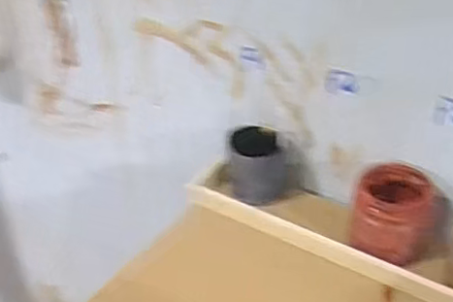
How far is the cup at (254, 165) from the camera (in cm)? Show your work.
Endpoints: (257, 125), (257, 205)
Physical size ≈ 6.3 cm
Apparent size = 205 - 125 = 80 px
Focal length ≈ 620 px
Depth = focal length × physical size / apparent size = 620 × 6.3 / 80 = 48.8 cm
